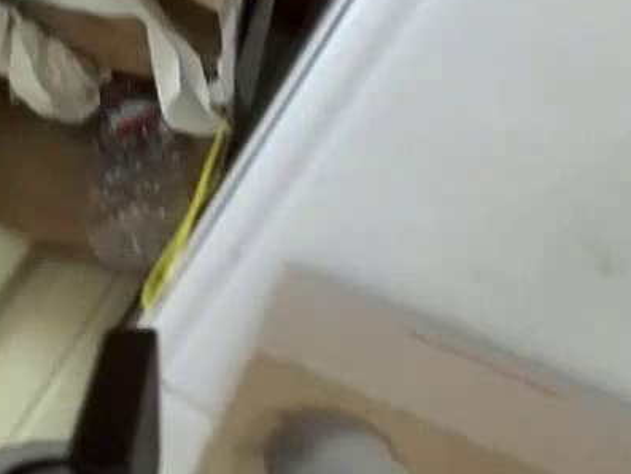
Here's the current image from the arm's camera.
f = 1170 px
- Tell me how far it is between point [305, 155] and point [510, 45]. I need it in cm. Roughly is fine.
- About 10cm
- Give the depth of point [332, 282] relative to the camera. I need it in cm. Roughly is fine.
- About 56cm
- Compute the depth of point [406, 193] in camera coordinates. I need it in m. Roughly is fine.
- About 0.54m
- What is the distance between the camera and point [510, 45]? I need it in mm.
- About 495mm
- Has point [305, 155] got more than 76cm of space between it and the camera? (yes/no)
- No
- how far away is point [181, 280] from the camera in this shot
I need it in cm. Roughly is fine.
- About 58cm
